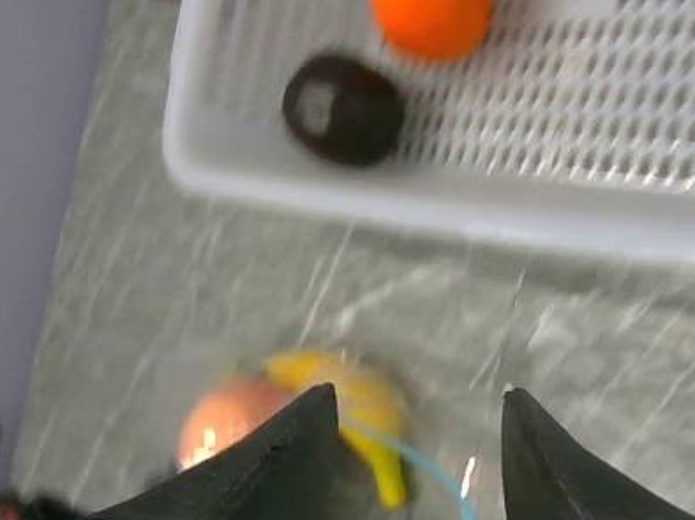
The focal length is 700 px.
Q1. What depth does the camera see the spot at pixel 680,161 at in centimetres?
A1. About 29.4 cm

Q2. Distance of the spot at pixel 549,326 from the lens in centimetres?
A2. About 33.0 cm

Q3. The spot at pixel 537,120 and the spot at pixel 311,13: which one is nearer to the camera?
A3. The spot at pixel 537,120

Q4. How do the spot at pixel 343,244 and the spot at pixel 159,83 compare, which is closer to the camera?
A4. The spot at pixel 343,244

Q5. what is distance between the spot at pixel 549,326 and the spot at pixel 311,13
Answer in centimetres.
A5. About 23.0 cm

